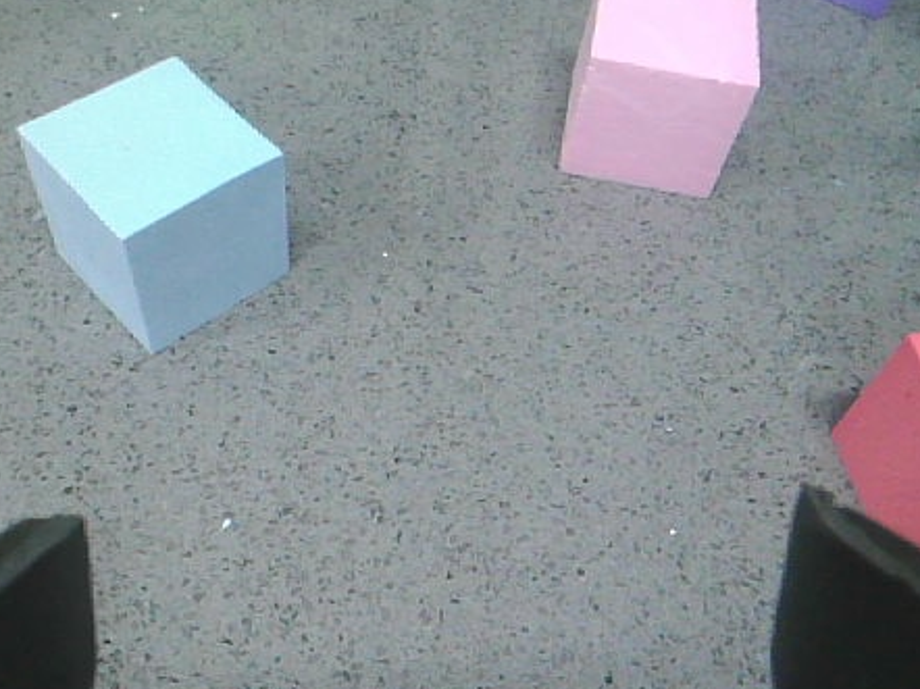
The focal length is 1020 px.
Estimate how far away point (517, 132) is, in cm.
43.2
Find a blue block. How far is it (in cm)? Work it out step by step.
Pixel: (157, 184)
Edges: (111, 85), (224, 310)
Apparent span = √((224 - 111)² + (310 - 85)²) = 252 px
Actual span ≈ 8.3 cm
Distance = focal length × actual span / apparent span = 1020 × 8.3 / 252 = 33.6 cm
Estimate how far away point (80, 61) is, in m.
0.43
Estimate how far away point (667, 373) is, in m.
0.36
